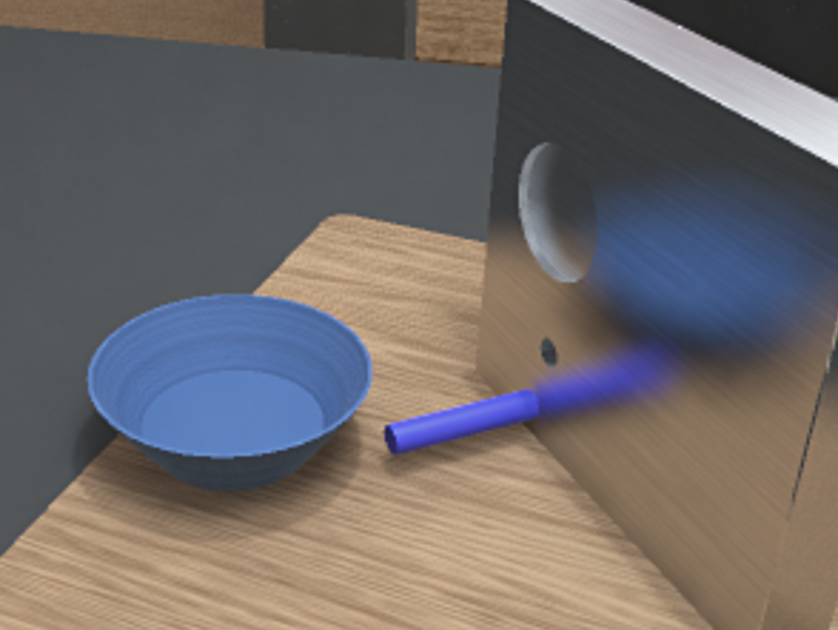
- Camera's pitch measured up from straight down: 58°
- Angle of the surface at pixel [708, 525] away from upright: 0°
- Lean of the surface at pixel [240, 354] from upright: 36°
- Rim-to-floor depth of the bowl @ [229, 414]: 0.9 inches
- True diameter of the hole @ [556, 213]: 1.8 inches
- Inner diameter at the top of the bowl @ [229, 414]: 3.7 inches
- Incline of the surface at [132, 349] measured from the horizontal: 58°
